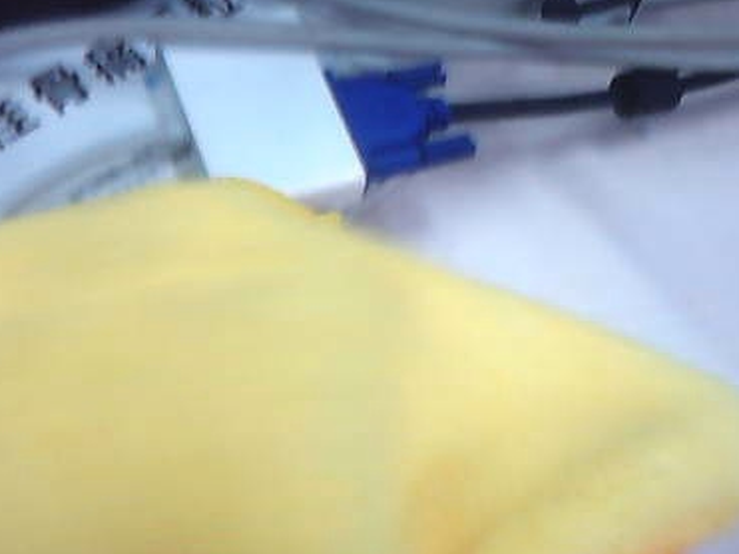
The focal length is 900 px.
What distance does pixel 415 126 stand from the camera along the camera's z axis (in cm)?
24.7

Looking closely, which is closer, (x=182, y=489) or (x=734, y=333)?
(x=182, y=489)

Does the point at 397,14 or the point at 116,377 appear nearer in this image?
the point at 116,377

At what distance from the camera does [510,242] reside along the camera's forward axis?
27.7 centimetres

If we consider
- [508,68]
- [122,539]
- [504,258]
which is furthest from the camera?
[508,68]

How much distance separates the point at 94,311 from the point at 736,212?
8.67 inches

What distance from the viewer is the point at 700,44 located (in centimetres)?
29.0

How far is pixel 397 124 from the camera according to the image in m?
0.246

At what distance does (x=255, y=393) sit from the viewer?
5.80 inches

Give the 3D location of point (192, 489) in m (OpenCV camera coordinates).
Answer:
(-0.026, 0.032, 0.140)

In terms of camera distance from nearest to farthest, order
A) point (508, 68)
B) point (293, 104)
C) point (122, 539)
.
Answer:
point (122, 539) → point (293, 104) → point (508, 68)

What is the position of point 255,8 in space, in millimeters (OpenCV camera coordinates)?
(-31, -73, 253)

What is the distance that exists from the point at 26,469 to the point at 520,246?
0.172 m

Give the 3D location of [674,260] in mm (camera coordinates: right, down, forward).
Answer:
(98, -6, 284)

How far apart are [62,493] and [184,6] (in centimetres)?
15.2

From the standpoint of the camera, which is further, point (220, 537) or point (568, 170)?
point (568, 170)

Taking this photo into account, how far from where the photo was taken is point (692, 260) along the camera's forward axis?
28.5cm

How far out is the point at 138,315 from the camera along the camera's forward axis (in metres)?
0.157

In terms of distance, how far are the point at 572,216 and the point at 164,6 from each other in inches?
5.29

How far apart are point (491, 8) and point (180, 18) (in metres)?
0.107

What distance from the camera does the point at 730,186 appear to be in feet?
0.983

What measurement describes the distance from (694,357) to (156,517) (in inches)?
7.34

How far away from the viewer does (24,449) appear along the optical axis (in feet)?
0.463
